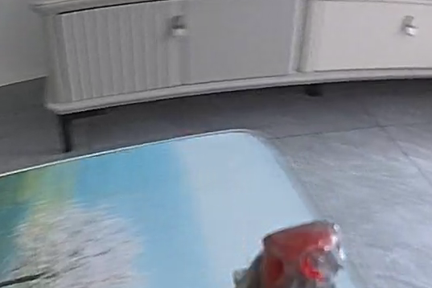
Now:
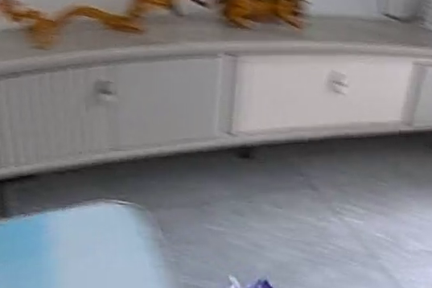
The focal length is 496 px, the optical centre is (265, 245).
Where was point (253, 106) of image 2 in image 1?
[324, 45]
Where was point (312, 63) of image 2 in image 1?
[384, 4]
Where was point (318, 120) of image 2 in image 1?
[387, 61]
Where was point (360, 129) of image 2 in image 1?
[427, 72]
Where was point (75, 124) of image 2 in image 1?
[146, 58]
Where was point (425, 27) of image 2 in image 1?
out of view
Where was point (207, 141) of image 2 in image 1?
[278, 78]
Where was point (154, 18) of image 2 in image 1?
out of view
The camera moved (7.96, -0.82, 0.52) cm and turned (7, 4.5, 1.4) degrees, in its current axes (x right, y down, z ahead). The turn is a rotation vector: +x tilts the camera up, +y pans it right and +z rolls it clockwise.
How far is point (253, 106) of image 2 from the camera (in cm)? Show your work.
Match in image 1: (324, 45)
Lens distortion: too large to triangulate
Estimated depth ~ 127.8 cm
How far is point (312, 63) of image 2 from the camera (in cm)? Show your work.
Match in image 1: (384, 4)
Lens distortion: too large to triangulate
Estimated depth ~ 125.9 cm
